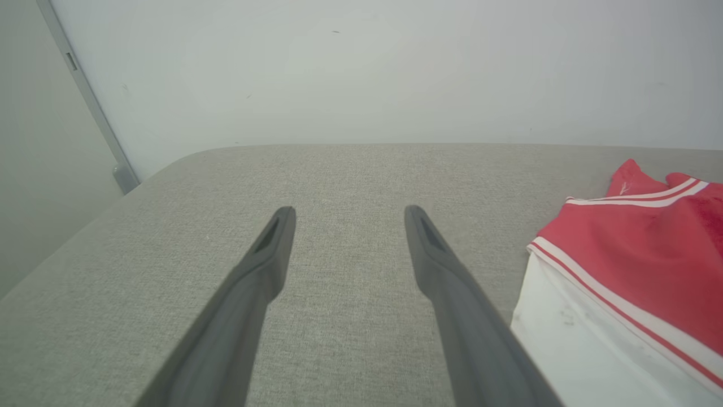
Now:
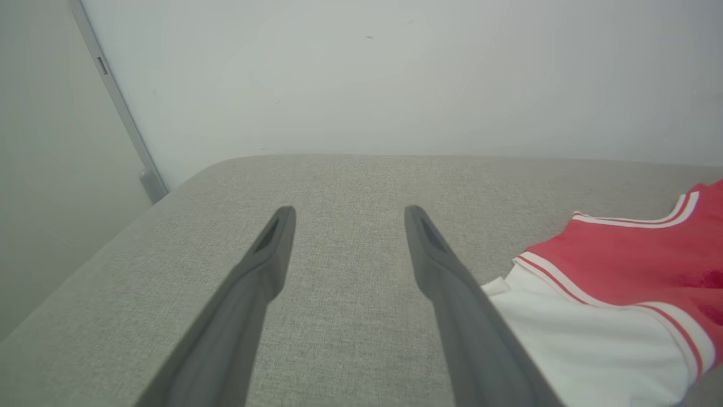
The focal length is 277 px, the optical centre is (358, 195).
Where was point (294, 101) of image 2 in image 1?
[266, 95]
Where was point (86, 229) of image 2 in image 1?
[58, 225]
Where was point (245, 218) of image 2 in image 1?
[214, 202]
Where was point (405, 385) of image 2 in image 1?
[349, 330]
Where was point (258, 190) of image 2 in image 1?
[228, 177]
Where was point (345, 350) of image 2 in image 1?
[300, 306]
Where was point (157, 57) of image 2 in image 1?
[128, 52]
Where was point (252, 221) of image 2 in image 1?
[221, 204]
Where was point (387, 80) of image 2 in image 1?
[354, 74]
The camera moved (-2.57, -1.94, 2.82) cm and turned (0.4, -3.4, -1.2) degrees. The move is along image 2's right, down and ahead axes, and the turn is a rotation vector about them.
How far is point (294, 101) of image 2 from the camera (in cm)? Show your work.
Same point in image 1: (266, 95)
Lens distortion: small
With the camera's turn undone = (266, 95) rotated by (-0.4, 3.4, 1.2) degrees = (286, 97)
Parallax in x = 286 − 294 = -8 px, too small to triangulate
Depth ≈ 59.7 cm
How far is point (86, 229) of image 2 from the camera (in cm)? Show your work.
Same point in image 1: (58, 225)
Lens distortion: too large to triangulate
Depth ≈ 59.2 cm
